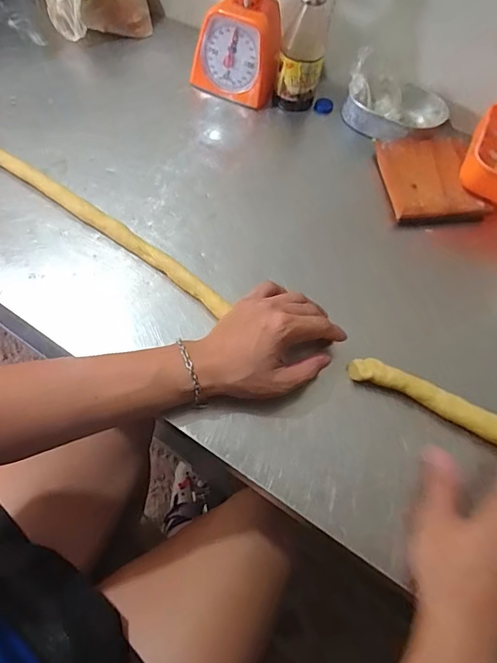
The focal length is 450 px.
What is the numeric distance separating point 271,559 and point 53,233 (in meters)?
0.497

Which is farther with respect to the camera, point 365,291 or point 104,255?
point 365,291

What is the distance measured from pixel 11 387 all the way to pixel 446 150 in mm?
634

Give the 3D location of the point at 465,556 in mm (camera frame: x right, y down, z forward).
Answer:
(165, 174, 407)

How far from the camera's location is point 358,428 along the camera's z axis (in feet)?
1.557

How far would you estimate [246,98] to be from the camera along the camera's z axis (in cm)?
67.9

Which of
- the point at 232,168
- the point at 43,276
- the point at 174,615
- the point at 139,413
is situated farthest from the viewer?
the point at 232,168

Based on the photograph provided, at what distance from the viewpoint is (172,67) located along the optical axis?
714 millimetres

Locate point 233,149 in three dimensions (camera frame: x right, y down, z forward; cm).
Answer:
(-2.7, -27.2, 65.0)

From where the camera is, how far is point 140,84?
69.4 cm

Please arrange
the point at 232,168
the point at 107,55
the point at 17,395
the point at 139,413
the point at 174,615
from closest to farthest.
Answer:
the point at 17,395 < the point at 139,413 < the point at 174,615 < the point at 232,168 < the point at 107,55

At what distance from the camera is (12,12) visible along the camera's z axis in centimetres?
71.9

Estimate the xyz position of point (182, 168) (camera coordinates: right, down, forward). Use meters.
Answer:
(-0.096, -0.234, 0.616)

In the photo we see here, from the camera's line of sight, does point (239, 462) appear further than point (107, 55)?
No

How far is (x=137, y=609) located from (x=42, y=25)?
920mm

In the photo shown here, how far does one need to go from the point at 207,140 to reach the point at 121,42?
282 mm

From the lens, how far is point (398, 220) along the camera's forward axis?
60.5 centimetres

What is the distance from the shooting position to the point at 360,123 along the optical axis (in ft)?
2.192

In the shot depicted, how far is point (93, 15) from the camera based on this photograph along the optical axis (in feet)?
2.238

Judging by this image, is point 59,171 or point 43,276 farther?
point 59,171

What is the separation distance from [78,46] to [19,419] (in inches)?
25.88

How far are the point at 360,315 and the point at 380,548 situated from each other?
433mm

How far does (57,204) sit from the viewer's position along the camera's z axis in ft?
1.809
